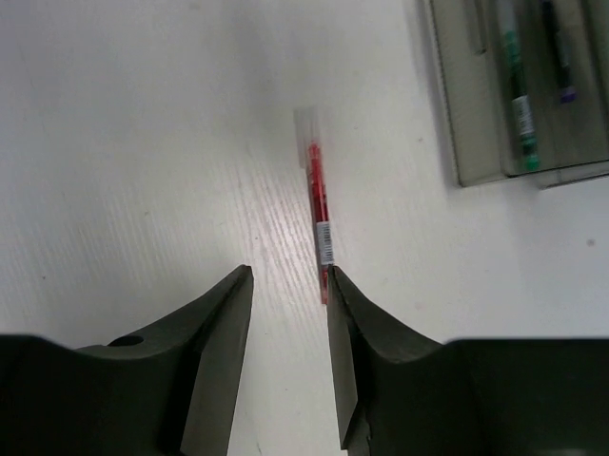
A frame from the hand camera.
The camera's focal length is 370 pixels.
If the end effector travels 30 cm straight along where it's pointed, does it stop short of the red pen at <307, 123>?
no
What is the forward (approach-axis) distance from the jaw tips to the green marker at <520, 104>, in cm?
19.6
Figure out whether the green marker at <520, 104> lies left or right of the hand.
right
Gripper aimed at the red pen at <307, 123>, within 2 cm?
no
